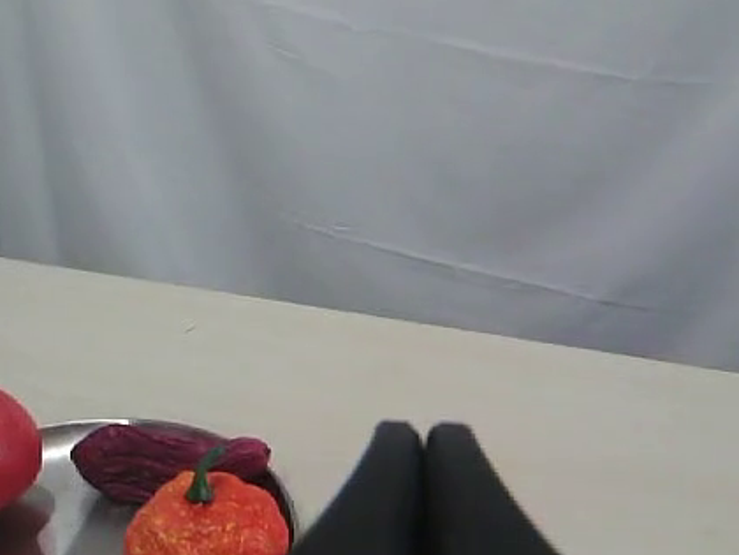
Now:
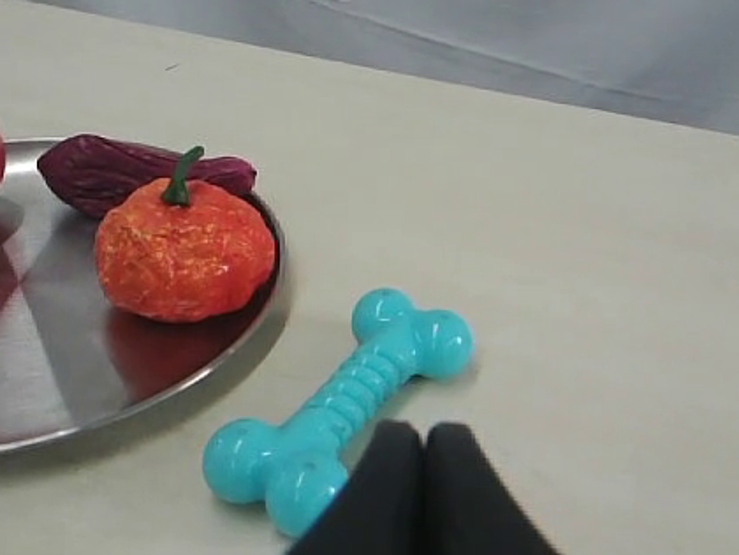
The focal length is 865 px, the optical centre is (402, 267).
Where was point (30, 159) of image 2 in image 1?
[63, 445]
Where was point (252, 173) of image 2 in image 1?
[267, 452]
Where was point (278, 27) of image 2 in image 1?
[287, 255]
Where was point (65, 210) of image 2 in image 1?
[95, 495]
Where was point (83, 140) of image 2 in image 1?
[113, 429]
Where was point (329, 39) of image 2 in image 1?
[334, 264]
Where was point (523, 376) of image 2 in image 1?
out of view
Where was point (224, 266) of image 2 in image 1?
out of view
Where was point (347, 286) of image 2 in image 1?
out of view
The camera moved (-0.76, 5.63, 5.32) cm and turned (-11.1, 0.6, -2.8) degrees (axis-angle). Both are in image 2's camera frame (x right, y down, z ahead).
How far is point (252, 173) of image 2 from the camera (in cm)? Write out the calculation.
Match in image 1: (267, 452)
Lens distortion: small
Corrected for the turn = (267, 452) rotated by (11.1, -0.6, 2.8) degrees = (256, 275)
Disparity in y = 275 - 173 = 102 px
Pixels from centre = 275 - 267 = 8 px
Depth = (focal length × move down - pixels from centre × move ahead) / disparity = (865 × 5.63 - 8 × 5.32) / 102 = (4869.95 - 42.56) / 102 = 4827.39 / 102 = 47.3 cm
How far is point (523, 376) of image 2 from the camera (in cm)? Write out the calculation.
Match in image 1: out of view, so can't triangulate
Depth ≈ 40.7 cm
